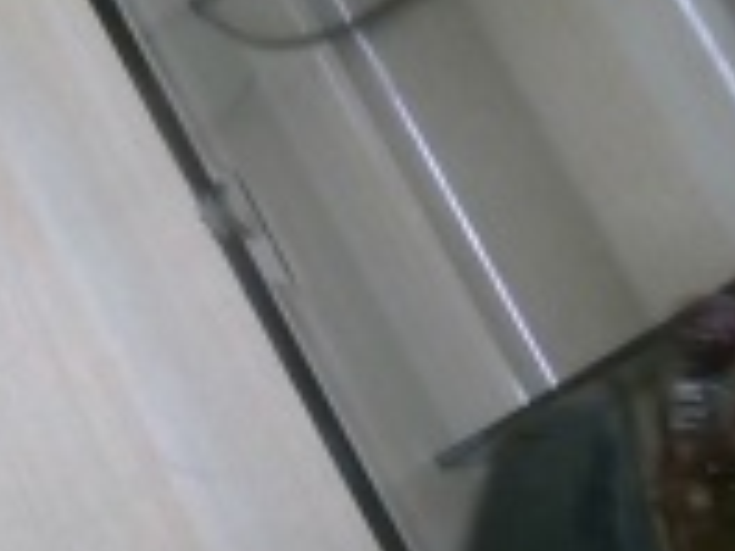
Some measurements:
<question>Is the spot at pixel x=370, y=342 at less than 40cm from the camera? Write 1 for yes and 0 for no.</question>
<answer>1</answer>
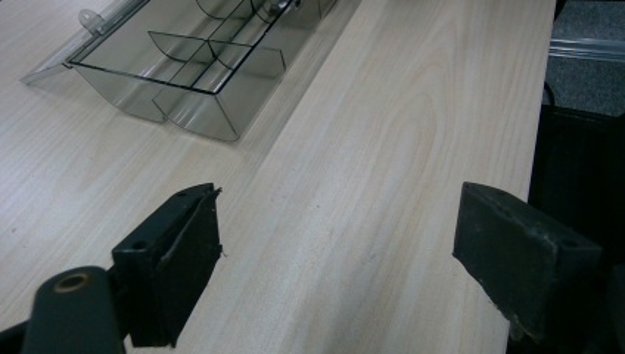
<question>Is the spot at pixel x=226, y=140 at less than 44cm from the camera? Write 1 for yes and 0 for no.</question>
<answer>1</answer>
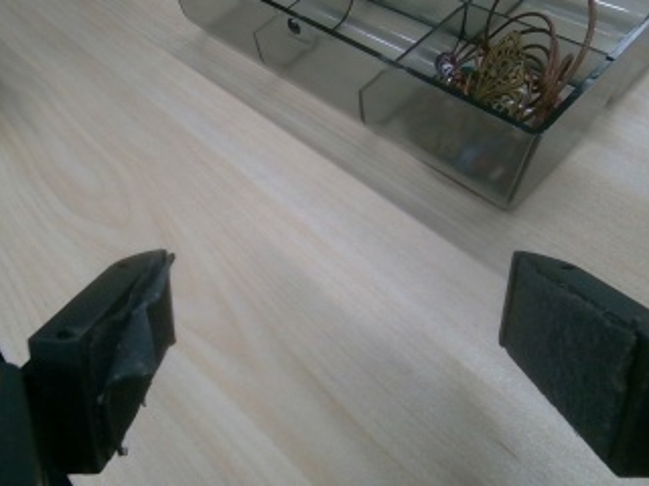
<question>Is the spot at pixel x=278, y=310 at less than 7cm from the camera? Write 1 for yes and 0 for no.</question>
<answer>0</answer>
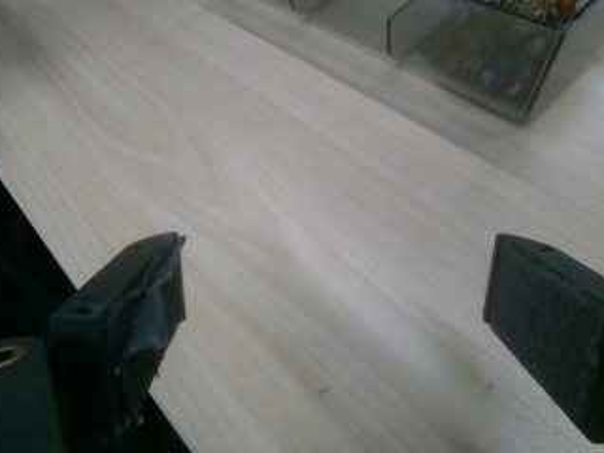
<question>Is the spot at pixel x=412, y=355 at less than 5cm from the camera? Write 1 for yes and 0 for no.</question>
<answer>0</answer>
